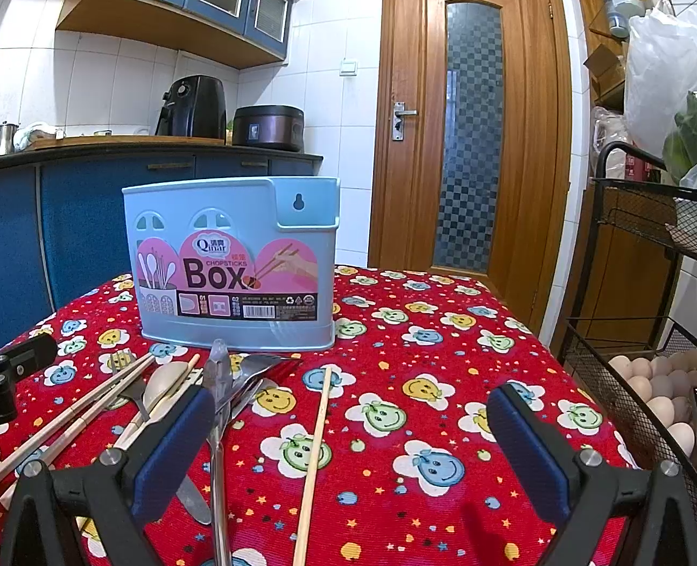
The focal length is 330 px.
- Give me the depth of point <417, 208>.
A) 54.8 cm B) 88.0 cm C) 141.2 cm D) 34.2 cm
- C) 141.2 cm
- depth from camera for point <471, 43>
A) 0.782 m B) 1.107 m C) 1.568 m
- B) 1.107 m
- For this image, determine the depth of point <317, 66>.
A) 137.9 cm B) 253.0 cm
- A) 137.9 cm
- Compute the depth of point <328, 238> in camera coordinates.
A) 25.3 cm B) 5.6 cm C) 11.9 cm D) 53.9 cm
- A) 25.3 cm
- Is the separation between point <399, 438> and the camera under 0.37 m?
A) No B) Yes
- B) Yes
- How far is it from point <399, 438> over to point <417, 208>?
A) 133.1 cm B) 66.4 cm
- A) 133.1 cm
